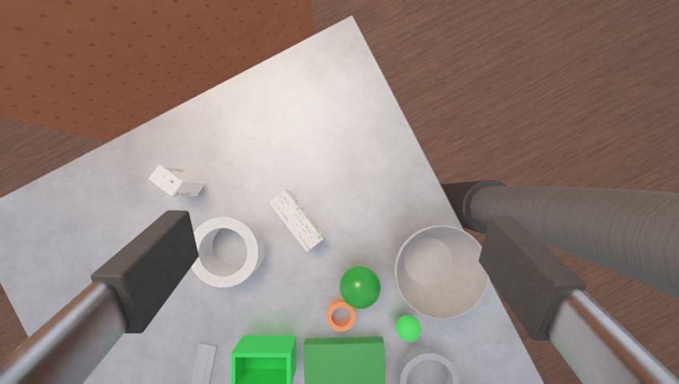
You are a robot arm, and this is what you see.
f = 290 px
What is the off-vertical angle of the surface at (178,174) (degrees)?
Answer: 1 deg
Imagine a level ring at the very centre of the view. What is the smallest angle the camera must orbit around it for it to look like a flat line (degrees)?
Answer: 90 deg
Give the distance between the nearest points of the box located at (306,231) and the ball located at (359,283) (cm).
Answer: 6.3 centimetres
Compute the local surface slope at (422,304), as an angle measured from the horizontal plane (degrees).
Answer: 71 deg
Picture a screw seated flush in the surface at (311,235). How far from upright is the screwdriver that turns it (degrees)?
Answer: 0 deg
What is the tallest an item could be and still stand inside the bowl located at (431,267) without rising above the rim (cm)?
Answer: 6.6 centimetres
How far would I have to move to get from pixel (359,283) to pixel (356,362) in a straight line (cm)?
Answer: 14.8 centimetres
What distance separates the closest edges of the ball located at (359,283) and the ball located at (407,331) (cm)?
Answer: 5.5 centimetres
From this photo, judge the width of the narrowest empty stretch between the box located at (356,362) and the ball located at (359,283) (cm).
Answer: 6.4 centimetres
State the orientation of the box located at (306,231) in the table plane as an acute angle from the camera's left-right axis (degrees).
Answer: 53 deg
